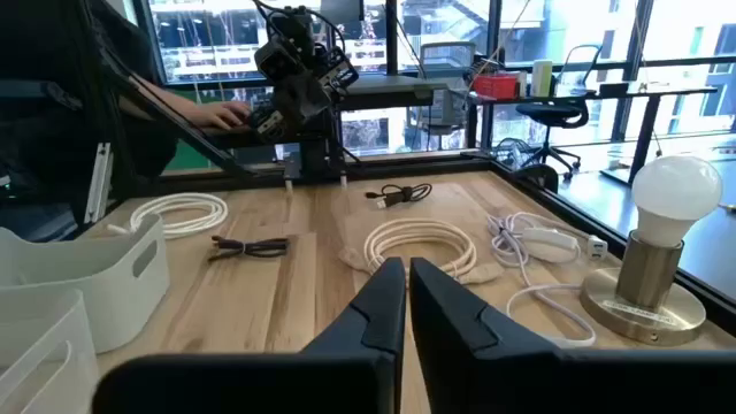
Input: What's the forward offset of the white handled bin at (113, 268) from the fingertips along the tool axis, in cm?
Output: Around 18.0cm.
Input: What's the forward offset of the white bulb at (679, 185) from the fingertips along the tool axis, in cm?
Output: Around 18.7cm.
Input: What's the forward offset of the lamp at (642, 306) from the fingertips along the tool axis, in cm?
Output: Around 18.9cm.
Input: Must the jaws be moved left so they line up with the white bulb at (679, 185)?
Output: No.
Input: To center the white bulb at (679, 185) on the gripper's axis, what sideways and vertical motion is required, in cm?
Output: Right: 23.1cm, then down: 3.1cm.
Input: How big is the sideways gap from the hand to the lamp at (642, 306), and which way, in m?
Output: Right: 0.233m.
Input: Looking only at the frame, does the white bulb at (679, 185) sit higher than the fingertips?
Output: Yes.
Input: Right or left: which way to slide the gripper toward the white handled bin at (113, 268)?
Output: Left.
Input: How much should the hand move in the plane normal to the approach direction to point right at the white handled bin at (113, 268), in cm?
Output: Left: 23.4cm, then down: 10.3cm.
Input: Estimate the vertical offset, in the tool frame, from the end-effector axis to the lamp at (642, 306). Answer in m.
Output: Down: 0.147m.
